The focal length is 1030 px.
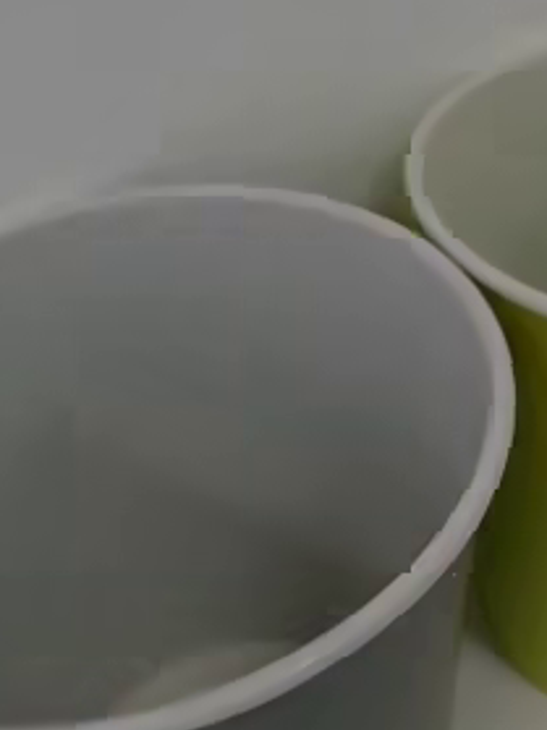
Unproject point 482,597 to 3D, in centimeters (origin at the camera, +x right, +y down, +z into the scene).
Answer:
(9.6, 10.7, 46.0)

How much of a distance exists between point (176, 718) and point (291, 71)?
0.785 feet

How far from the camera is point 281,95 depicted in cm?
36.9

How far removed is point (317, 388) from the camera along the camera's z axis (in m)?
0.367

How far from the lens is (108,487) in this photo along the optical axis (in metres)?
0.399

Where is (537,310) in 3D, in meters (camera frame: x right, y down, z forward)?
(0.074, -0.015, 0.286)

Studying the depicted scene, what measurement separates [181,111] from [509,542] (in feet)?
0.657

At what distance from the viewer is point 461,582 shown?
25.0cm

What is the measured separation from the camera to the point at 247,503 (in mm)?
413

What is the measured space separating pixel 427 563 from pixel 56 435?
0.638ft

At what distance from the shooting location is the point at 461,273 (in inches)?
11.77

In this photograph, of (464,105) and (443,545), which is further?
(464,105)

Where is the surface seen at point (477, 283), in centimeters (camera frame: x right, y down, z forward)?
(6.1, -2.4, 30.5)

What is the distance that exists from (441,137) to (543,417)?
0.373 feet

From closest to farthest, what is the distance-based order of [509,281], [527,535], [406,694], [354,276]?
[406,694]
[509,281]
[354,276]
[527,535]

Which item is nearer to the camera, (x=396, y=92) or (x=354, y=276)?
(x=354, y=276)

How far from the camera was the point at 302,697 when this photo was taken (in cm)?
21.0

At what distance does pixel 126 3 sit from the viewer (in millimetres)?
333

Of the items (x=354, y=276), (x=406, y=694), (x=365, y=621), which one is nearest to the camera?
(x=365, y=621)

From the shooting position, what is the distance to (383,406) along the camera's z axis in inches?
13.71

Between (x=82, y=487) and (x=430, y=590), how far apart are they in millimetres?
204

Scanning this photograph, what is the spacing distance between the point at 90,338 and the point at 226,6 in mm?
121

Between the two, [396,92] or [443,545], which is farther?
[396,92]
